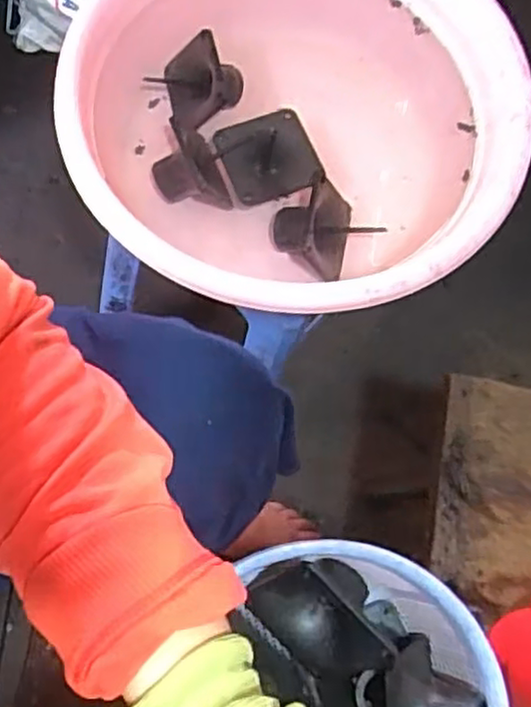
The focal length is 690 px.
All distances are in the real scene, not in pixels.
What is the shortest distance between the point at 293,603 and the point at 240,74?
0.540 meters

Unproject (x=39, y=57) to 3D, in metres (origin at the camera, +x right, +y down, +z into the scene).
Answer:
(-0.436, -0.561, 1.293)

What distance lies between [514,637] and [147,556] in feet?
1.664

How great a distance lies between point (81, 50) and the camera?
2.022ft

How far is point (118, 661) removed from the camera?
235 millimetres

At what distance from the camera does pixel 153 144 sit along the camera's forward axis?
0.725 meters

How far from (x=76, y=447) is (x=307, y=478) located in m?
1.012

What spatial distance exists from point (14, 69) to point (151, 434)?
1.234 m

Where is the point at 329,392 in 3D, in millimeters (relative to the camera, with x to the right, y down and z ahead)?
(98, 71, 1208)

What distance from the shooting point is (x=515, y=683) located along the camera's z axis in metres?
0.622

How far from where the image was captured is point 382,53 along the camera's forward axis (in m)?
0.768

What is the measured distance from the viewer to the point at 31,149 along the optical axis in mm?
1210

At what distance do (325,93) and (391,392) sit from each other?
1.915 feet

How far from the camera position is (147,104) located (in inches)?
29.12

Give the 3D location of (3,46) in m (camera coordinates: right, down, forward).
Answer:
(-0.509, -0.588, 1.292)

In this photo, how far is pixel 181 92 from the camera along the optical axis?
0.719m

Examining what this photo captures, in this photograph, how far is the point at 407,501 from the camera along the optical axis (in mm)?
1219
